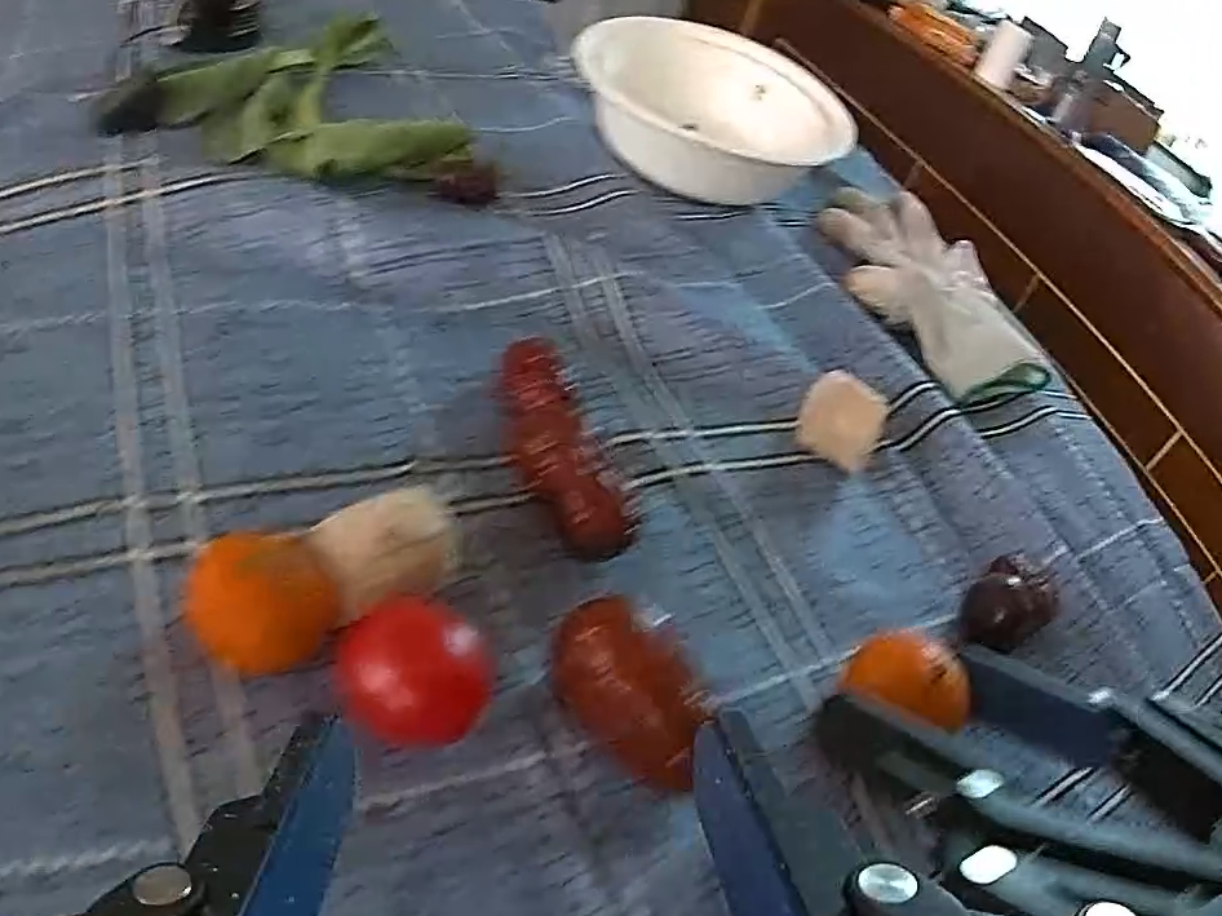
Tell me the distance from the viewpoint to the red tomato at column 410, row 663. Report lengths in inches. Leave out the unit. 6.0
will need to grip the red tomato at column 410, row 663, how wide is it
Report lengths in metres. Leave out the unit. 0.032
